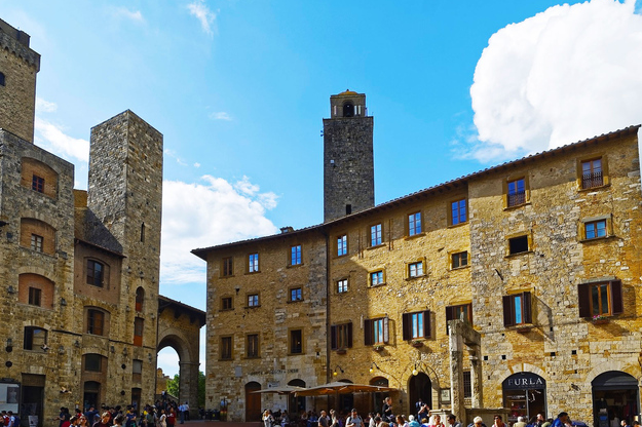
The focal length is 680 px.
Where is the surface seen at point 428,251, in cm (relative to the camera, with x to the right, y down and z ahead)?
(572, 204, 3625)

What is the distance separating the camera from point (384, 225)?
128 feet

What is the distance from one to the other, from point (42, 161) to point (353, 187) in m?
27.1

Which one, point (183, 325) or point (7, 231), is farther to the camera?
point (183, 325)

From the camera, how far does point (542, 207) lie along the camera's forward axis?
32.1 meters

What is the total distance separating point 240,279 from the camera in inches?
1763

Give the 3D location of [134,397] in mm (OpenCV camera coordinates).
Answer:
(-11391, 11236, 41383)

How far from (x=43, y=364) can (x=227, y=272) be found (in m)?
14.1

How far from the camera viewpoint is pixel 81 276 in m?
38.1

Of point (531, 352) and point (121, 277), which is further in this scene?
point (121, 277)

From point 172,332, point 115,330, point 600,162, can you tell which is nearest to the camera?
point 600,162

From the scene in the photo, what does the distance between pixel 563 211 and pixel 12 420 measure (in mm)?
25595

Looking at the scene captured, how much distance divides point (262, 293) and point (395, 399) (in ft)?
38.6

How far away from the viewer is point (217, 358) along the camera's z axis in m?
44.4

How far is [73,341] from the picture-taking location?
3657cm

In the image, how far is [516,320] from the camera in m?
32.0

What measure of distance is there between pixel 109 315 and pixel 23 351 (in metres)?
6.85

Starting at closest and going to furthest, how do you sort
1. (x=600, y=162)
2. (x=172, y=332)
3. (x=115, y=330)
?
(x=600, y=162)
(x=115, y=330)
(x=172, y=332)

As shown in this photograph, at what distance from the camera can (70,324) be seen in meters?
36.6

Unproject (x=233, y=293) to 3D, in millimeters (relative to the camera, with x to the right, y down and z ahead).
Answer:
(-5748, 5243, 44836)

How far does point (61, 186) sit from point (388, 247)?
60.9ft

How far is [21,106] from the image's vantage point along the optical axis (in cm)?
4986
